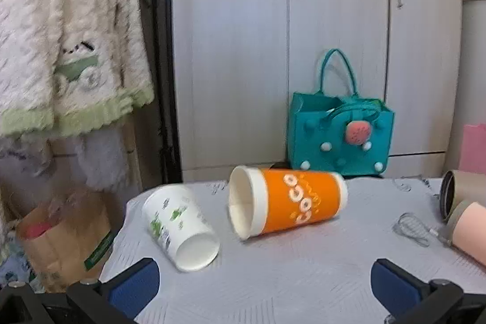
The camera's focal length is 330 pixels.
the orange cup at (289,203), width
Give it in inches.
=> I'd estimate 2.9 in.
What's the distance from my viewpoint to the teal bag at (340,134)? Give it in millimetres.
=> Somewhere near 886 mm.
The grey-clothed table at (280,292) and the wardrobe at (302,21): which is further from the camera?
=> Looks like the wardrobe.
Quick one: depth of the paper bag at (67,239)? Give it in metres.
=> Somewhere near 0.854 m.
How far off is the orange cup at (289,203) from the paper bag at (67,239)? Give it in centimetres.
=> I get 79.1 cm.
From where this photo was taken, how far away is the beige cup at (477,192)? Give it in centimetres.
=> That's 38.9 cm.
